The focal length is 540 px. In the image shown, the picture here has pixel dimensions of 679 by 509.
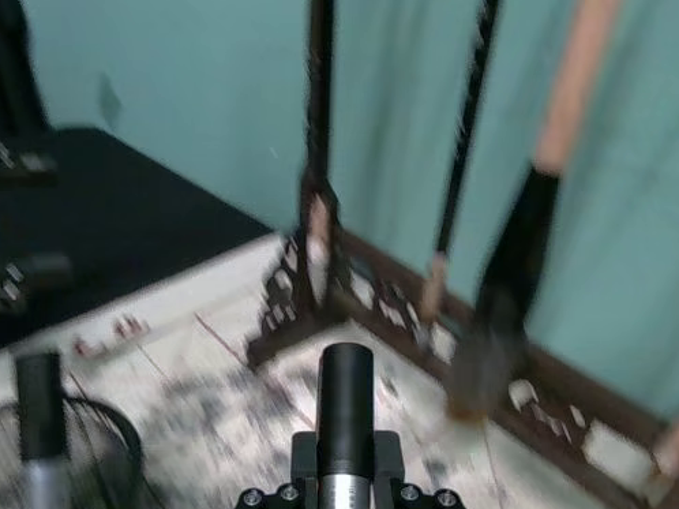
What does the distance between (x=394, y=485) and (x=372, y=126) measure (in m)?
0.319

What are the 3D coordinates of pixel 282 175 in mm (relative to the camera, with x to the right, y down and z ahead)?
(-54, -75, 513)

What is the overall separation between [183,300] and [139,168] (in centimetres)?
26.9

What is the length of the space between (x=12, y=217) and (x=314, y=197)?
1.269 ft

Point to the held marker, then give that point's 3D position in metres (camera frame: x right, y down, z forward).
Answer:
(345, 420), at (0.002, 0.051, 0.161)

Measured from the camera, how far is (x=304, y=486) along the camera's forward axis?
145 millimetres

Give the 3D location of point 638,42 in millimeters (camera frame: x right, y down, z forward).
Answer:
(154, -108, 284)

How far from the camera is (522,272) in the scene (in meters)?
0.219

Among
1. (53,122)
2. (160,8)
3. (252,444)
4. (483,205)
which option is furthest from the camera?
(53,122)

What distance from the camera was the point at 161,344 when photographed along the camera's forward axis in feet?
1.291

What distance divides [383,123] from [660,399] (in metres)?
0.263

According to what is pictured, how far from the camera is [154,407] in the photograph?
0.344m

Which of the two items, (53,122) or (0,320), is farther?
(53,122)

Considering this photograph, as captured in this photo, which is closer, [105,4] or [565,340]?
[565,340]

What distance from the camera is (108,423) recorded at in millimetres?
224

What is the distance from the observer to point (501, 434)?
1.117ft

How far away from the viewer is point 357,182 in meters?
0.450

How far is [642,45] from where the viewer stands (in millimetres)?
283
